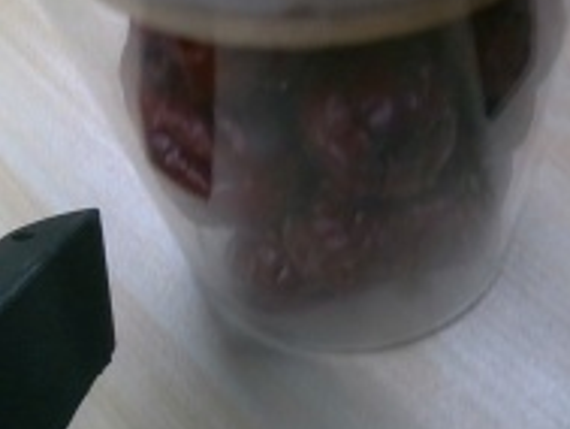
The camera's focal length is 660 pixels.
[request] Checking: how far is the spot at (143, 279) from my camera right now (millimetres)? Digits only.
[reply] 136
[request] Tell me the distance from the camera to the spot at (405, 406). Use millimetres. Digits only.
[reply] 118
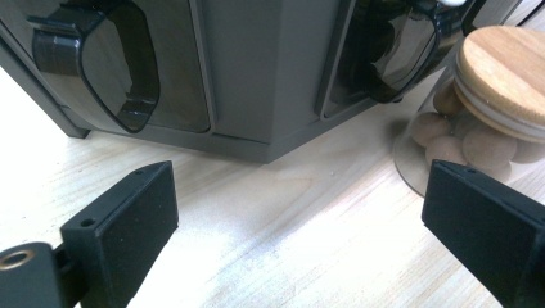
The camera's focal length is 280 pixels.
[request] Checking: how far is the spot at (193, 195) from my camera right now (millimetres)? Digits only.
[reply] 173
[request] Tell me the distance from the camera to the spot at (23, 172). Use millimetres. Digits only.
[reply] 174
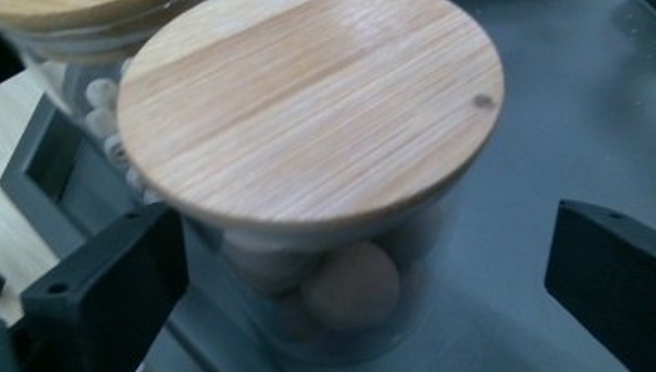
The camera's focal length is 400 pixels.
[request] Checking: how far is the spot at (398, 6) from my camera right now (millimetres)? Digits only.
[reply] 80
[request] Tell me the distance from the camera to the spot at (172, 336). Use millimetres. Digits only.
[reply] 106
